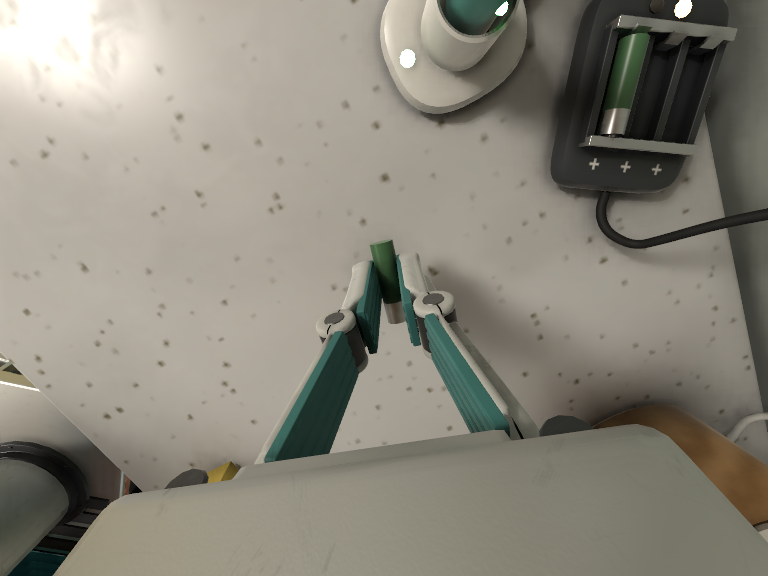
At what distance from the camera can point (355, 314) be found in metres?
0.141

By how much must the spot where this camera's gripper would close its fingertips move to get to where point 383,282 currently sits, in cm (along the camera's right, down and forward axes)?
(-0.3, -0.3, 0.7)

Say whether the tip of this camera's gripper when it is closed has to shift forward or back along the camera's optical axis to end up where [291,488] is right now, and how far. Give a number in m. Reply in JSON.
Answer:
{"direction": "back", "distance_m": 0.123}

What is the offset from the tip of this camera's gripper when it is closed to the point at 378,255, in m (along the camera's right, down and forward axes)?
(-0.006, -0.018, 0.003)

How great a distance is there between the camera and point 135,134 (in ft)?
0.656

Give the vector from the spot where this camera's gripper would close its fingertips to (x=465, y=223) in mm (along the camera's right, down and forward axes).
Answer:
(56, -47, 51)

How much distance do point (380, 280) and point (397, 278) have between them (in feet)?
0.033

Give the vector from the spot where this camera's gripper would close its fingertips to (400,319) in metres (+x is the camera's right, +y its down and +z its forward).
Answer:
(0.007, 0.019, 0.012)

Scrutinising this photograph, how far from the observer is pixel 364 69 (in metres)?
0.194

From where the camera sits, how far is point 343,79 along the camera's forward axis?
0.641 ft

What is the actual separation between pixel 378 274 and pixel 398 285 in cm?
1.3

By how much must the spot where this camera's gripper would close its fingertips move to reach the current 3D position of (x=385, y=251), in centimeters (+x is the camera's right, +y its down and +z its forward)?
(-0.2, -2.1, 0.2)

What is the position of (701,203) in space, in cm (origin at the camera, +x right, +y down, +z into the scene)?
(23.3, -6.2, 22.6)

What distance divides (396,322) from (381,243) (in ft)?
0.158

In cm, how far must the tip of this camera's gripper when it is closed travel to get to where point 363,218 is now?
7.1

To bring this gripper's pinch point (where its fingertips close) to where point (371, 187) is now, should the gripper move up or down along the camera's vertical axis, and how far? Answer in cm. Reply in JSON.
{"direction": "up", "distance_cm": 7.0}

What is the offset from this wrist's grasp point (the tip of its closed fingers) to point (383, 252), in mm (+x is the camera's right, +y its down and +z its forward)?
(-3, -20, 2)

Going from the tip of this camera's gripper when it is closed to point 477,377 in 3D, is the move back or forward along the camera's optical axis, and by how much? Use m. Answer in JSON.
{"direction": "back", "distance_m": 0.088}

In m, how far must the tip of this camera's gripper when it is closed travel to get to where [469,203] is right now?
0.096

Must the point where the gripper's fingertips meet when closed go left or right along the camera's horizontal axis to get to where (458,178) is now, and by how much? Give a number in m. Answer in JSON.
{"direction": "right", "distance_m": 0.049}
